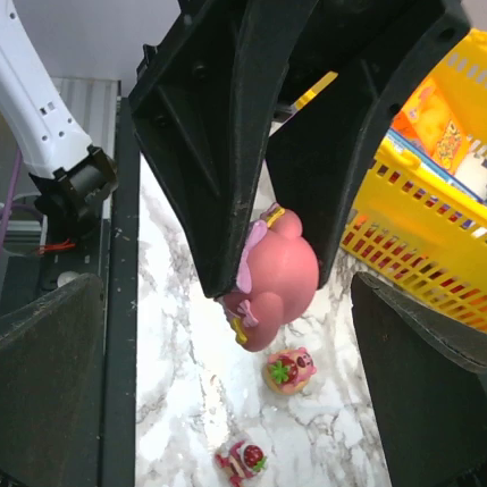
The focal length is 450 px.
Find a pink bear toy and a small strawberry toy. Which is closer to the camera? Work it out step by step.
Pink bear toy: pixel (274, 293), depth ≈ 16.4 cm
Small strawberry toy: pixel (288, 369), depth ≈ 52.5 cm
Comparison: 16.4 < 52.5
Closer: pink bear toy
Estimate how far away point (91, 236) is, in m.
0.608
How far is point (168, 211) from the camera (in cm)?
66.0
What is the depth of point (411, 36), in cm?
15.8
